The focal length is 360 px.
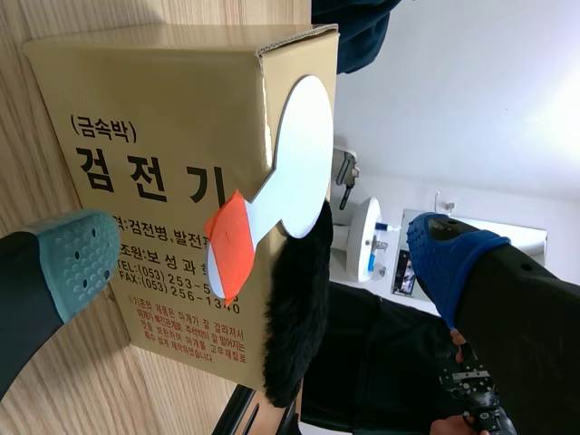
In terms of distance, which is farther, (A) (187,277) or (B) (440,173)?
(B) (440,173)

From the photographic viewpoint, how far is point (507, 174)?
2011 mm

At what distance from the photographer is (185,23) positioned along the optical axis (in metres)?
0.227

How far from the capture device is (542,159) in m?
1.758

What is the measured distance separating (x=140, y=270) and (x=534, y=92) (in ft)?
5.242

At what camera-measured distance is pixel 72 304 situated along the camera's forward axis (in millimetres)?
96

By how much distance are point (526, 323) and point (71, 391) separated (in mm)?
220

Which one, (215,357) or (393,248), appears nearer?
(215,357)

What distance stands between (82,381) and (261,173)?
0.166 m

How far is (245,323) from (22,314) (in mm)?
102

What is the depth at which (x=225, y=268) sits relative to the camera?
105 millimetres

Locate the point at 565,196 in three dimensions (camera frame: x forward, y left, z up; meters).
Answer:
(2.060, -1.592, 0.113)

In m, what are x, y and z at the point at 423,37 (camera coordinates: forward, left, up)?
(1.227, -0.447, 0.621)

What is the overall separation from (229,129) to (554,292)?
0.330ft

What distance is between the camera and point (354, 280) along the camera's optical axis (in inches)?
86.84

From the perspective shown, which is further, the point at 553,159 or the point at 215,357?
the point at 553,159

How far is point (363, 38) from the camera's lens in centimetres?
56.5

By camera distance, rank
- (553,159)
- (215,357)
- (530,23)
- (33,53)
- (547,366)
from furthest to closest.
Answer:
1. (553,159)
2. (530,23)
3. (215,357)
4. (33,53)
5. (547,366)

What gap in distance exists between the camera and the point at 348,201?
8.603 ft

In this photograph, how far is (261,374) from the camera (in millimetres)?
186

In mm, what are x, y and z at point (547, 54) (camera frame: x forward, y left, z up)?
(1151, -830, 529)

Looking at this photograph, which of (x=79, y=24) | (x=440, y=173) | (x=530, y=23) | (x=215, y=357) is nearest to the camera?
(x=79, y=24)

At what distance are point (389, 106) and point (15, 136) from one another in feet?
5.609
